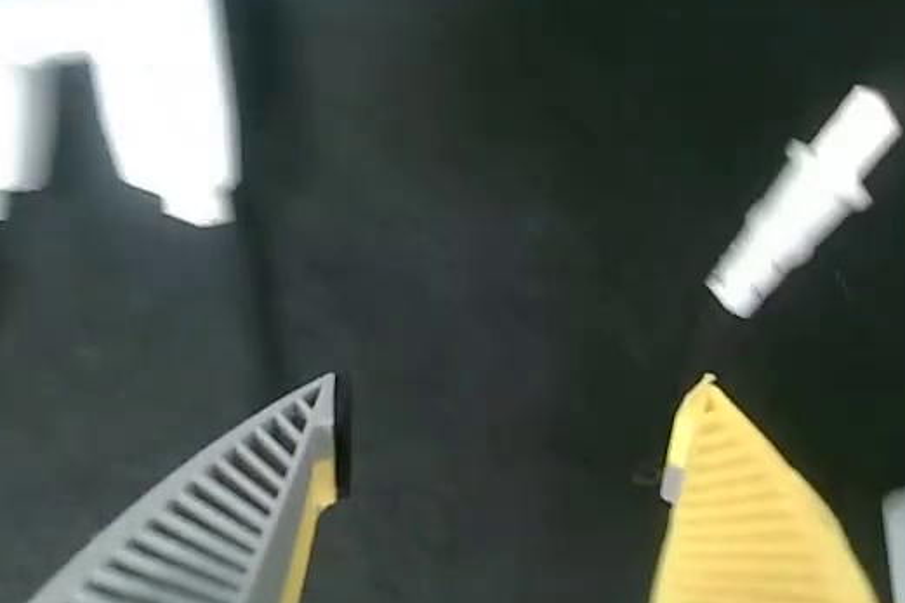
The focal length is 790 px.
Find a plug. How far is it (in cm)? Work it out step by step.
Pixel: (803, 202)
Opposite edges: (707, 287), (893, 115)
Apparent size = sqrt((893 - 707)^2 + (287 - 115)^2) = 253 px
True size ≈ 5.5 cm
Distance from the camera = focal length * true size / apparent size = 790 * 5.5 / 253 = 17.2 cm
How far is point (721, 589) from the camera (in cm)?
8.4
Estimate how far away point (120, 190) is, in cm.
18.6
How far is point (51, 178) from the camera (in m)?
0.18
